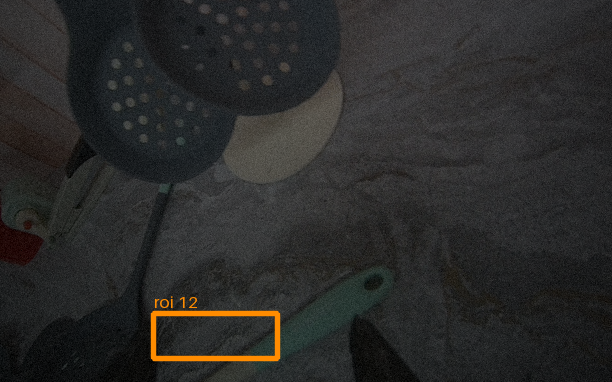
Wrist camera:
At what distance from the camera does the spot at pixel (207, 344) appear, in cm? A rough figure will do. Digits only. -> 26
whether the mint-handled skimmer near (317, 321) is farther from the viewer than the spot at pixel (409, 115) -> nope
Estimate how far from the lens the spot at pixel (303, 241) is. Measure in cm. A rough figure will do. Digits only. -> 25
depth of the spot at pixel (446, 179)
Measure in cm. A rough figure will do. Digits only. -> 22
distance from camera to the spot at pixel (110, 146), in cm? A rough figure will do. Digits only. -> 18
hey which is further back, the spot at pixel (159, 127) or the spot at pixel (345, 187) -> spot at pixel (345, 187)
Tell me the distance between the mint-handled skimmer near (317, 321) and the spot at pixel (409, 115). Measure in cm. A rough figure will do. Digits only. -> 16
